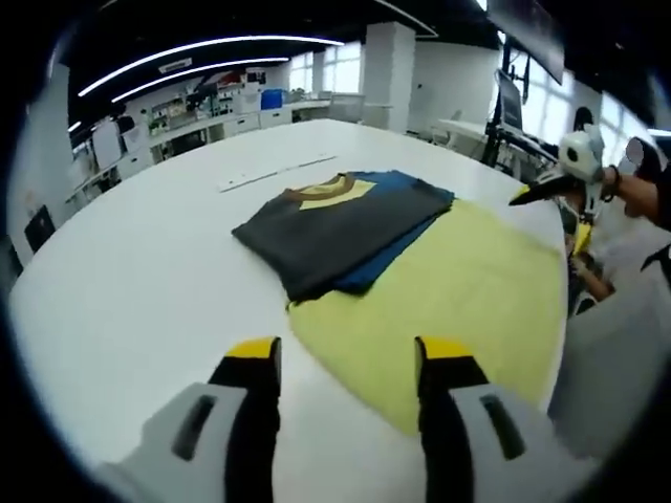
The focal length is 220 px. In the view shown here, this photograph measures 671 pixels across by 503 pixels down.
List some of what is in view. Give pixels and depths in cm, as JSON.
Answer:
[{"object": "big white worktop", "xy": [157, 272], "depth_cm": 21.1}]

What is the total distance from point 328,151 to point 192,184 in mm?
373

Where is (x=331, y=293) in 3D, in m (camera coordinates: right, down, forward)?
(-0.013, 0.045, 0.207)

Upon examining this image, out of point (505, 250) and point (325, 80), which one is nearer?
point (505, 250)

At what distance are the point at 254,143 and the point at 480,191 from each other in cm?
73.6

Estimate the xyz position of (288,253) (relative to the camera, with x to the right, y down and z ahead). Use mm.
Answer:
(-62, 7, 237)

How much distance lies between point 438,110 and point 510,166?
10.920ft

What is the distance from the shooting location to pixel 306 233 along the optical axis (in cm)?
27.1

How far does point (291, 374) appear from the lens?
0.479 feet

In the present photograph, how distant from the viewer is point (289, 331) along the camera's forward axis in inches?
6.90

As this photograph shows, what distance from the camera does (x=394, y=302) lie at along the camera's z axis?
202 mm

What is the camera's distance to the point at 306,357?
0.16m

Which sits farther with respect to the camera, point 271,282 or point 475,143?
point 475,143

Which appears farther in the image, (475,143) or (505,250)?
(475,143)

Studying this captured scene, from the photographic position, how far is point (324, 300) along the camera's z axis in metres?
0.20

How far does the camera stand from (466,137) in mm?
1921

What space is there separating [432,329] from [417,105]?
5.47m

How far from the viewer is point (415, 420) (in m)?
0.12
